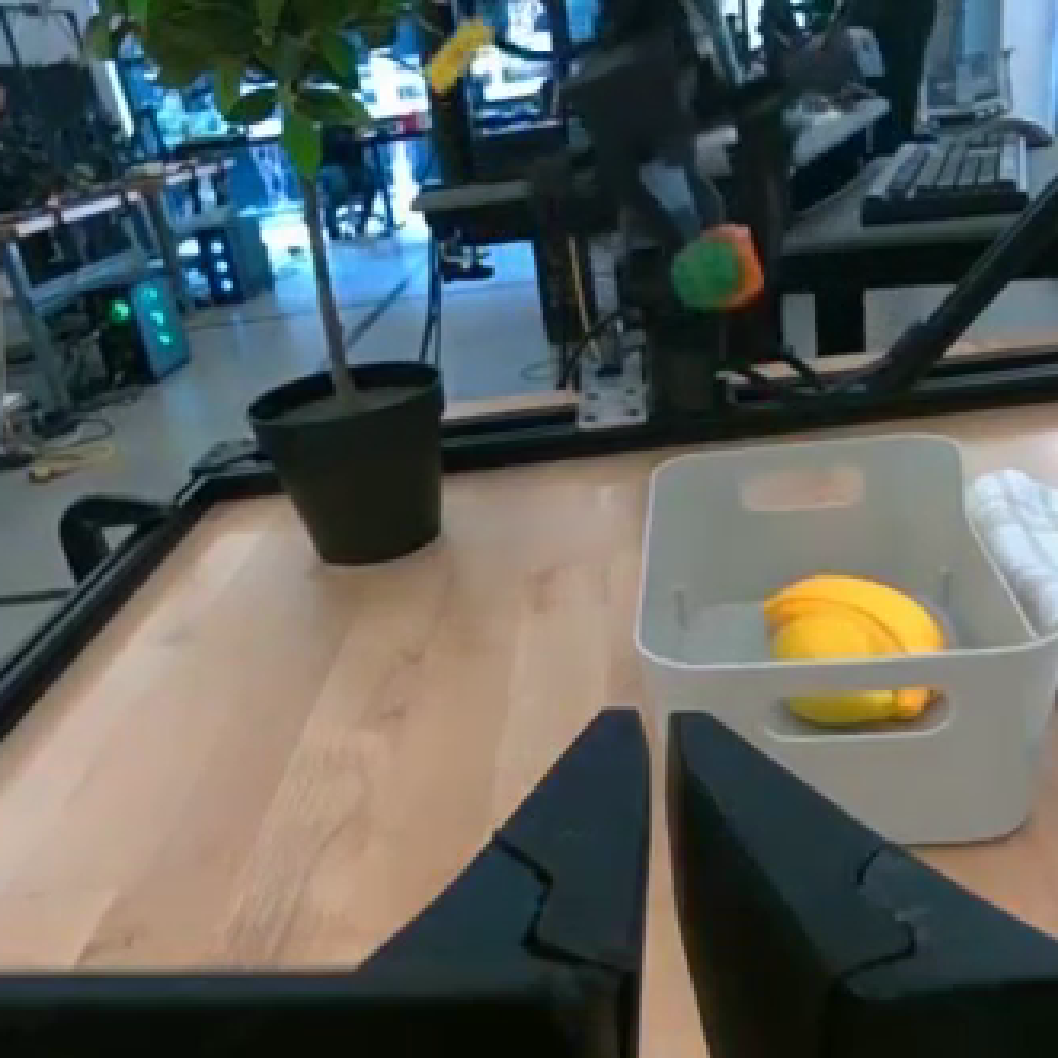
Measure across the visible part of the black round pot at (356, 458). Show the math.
True size ~ 9.7 cm
Edges: (286, 488), (440, 437)
Apparent size = sqrt((440 - 286)**2 + (488 - 437)**2) = 162 px
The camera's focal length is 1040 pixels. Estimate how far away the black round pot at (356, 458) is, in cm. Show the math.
Distance = focal length * true size / apparent size = 1040 * 9.7 / 162 = 62.3 cm
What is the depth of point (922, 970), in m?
0.057
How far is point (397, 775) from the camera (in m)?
0.436
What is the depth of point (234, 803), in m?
0.436
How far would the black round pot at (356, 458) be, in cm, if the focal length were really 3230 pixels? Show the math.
Distance = focal length * true size / apparent size = 3230 * 9.7 / 162 = 193.4 cm
